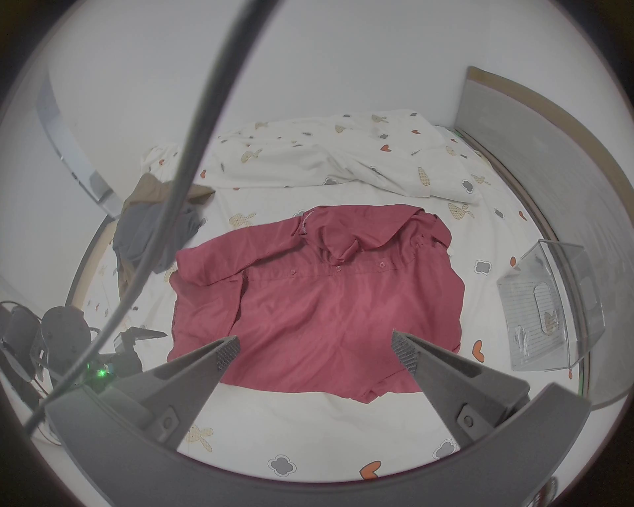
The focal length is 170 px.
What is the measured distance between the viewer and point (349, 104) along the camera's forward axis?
2.297 ft

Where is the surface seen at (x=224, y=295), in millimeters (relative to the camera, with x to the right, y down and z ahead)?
(-199, 91, 336)

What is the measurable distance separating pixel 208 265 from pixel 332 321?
292 millimetres

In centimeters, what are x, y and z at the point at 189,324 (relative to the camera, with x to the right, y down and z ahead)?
(-26.6, 14.8, 29.2)

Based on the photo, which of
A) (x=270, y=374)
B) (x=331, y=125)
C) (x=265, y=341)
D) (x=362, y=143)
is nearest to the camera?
(x=270, y=374)

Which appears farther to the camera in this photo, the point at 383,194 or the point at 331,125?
the point at 331,125

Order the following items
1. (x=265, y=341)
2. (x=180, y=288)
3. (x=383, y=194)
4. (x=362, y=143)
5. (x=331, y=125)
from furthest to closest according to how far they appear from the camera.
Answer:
(x=331, y=125), (x=362, y=143), (x=383, y=194), (x=180, y=288), (x=265, y=341)

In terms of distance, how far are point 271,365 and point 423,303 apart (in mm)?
260

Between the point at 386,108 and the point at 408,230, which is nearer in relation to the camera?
the point at 408,230

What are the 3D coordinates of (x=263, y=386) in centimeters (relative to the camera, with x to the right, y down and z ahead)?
(-8.2, 20.2, 21.4)

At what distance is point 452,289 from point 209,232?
1.918 feet

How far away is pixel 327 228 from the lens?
1.039 ft

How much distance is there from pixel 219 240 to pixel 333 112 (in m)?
0.858

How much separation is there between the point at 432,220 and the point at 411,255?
0.308 ft

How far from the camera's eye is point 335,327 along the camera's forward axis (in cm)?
28.1

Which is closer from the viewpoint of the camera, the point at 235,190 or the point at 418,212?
the point at 418,212

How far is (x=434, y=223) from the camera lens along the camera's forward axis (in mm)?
310

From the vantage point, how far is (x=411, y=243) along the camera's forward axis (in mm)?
329

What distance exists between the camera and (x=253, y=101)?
2.224 ft

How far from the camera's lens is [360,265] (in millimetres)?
342

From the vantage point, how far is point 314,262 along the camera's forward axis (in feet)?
1.174

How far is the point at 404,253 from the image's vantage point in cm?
33.0

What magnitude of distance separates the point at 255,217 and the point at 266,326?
1.012 ft
